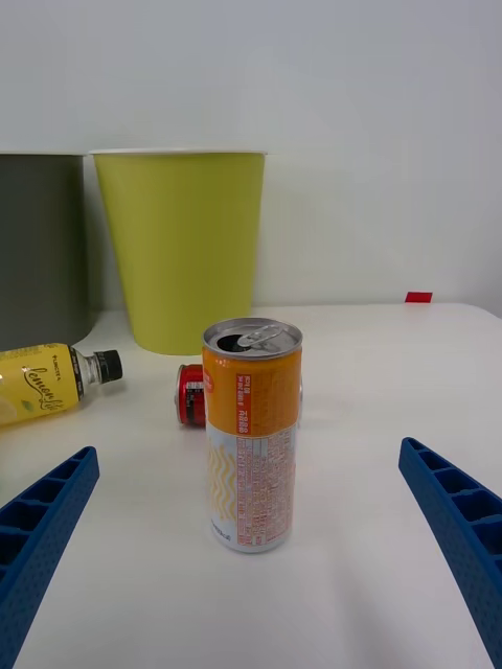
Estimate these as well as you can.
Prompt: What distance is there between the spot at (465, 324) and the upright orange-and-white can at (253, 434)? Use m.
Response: 0.509 m

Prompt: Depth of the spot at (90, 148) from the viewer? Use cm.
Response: 55.7 cm

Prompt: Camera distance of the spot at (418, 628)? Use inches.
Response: 8.1 in

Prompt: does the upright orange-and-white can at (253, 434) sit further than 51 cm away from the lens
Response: no

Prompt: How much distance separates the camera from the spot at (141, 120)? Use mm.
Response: 547 mm

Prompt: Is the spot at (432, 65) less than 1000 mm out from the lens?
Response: yes

